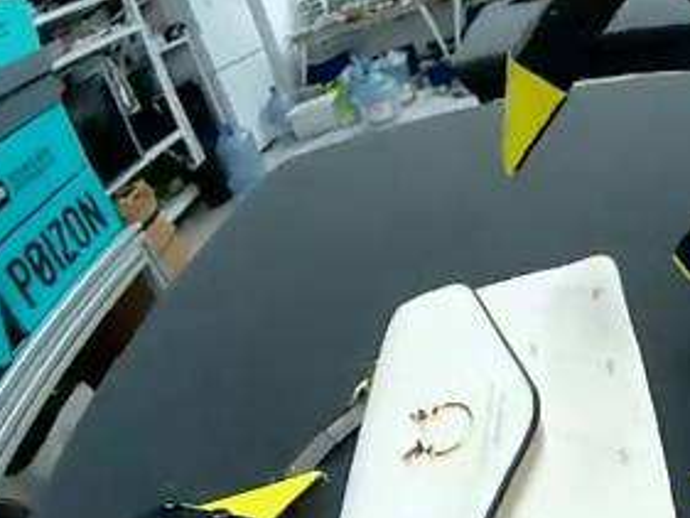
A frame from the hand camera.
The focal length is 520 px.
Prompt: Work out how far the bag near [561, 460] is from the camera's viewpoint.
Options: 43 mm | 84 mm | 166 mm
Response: 166 mm

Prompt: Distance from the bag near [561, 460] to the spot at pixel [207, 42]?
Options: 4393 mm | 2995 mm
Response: 4393 mm

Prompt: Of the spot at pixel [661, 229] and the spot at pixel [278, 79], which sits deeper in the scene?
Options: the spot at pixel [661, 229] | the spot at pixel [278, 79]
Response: the spot at pixel [278, 79]

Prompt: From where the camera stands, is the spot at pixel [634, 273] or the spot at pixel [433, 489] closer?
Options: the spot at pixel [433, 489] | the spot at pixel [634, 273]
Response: the spot at pixel [433, 489]

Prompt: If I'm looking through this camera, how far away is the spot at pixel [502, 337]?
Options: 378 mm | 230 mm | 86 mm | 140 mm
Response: 230 mm

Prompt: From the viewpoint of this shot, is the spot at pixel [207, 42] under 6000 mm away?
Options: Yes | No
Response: Yes

